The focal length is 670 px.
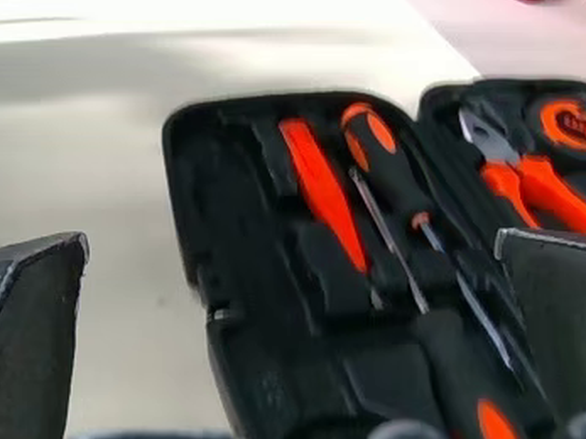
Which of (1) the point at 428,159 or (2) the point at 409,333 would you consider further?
(1) the point at 428,159

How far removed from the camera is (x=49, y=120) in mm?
346

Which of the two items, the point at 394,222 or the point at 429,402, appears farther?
the point at 394,222

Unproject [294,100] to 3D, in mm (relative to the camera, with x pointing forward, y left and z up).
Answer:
(355, -1, 63)

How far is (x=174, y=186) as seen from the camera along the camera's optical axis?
29.5cm

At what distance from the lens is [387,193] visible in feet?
1.06

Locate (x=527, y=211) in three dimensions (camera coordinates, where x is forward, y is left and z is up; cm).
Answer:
(32.7, -11.2, 0.4)

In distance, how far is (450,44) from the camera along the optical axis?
483 mm

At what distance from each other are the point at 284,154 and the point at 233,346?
11.8 cm

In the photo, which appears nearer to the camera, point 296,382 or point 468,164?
point 296,382

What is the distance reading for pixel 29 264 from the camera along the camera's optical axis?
0.248 feet

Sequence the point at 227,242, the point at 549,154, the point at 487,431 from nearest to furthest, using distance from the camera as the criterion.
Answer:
the point at 487,431 → the point at 227,242 → the point at 549,154

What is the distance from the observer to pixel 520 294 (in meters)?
0.10

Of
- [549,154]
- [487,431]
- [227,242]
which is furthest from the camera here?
[549,154]

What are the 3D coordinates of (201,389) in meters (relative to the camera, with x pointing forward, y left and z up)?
(0.253, 0.035, -0.065)

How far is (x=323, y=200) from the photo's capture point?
307 mm

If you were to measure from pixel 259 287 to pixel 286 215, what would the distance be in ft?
0.16

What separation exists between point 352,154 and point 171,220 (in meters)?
0.10

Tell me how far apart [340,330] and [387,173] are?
0.10m

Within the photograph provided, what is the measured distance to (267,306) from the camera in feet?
0.88

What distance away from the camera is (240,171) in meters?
0.33

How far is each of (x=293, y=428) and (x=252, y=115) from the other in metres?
0.17
